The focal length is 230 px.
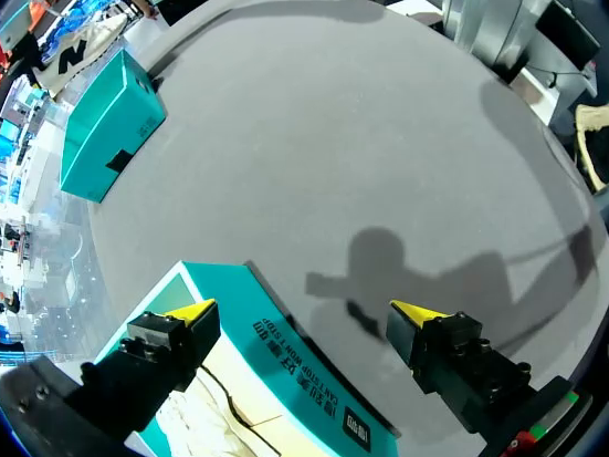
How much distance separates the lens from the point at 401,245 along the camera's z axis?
288mm

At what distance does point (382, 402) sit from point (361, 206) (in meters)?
0.288

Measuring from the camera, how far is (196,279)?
0.638ft

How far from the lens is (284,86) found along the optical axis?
370 millimetres

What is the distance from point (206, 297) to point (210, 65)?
1.745 feet

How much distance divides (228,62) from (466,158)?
1.730ft

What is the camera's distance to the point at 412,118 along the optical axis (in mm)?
311

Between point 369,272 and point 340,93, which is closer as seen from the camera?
point 369,272

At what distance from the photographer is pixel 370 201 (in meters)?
0.306

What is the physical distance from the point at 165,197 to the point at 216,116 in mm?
181

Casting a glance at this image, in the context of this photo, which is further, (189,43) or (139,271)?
(189,43)

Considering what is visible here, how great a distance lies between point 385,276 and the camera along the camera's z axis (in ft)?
0.941

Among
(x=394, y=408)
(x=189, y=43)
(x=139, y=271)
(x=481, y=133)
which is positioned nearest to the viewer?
(x=394, y=408)

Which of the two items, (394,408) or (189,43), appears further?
(189,43)

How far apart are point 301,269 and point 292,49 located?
43.8cm

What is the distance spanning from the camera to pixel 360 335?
28.0 cm

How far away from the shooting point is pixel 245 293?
0.263 metres

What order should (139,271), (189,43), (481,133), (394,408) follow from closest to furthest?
(394,408), (481,133), (139,271), (189,43)

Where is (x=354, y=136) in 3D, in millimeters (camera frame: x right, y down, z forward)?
(74, -137, 326)

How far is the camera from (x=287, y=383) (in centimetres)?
18.6

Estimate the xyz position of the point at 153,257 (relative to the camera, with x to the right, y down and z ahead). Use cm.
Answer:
(-28.4, 5.6, 37.0)

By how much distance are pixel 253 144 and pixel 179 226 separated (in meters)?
0.189

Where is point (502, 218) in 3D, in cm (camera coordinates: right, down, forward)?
(29.5, -1.2, 25.7)
